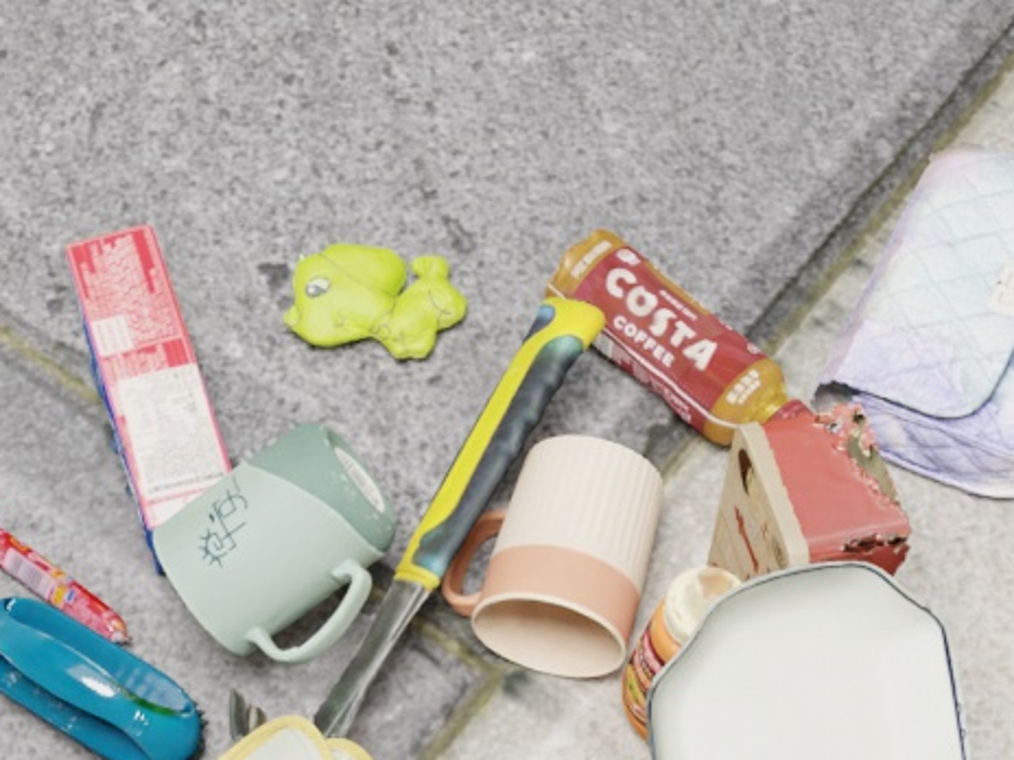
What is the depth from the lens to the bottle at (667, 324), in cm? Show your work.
Opposite edges: (564, 253), (767, 419)
Real size across the view: about 14.9 cm
Apparent size = sqrt((767 - 564)^2 + (419 - 253)^2) = 262 px
Focal length: about 2010 px
Distance = focal length * real size / apparent size = 2010 * 14.9 / 262 = 114.3 cm
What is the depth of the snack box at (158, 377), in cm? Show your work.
Opposite edges: (105, 233), (187, 503)
Real size across the view: about 16.3 cm
Apparent size = sqrt((187 - 105)^2 + (503 - 233)^2) = 282 px
Distance = focal length * real size / apparent size = 2010 * 16.3 / 282 = 116.2 cm
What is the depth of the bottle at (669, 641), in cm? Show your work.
Opposite edges: (721, 567), (629, 723)
Real size across the view: about 9.1 cm
Apparent size = sqrt((721 - 629)^2 + (723 - 567)^2) = 181 px
Distance = focal length * real size / apparent size = 2010 * 9.1 / 181 = 101.1 cm
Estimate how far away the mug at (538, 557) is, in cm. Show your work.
Opposite edges: (598, 437), (526, 669)
Real size across the view: about 13.1 cm
Apparent size = sqrt((598 - 526)^2 + (669 - 437)^2) = 243 px
Distance = focal length * real size / apparent size = 2010 * 13.1 / 243 = 108.4 cm
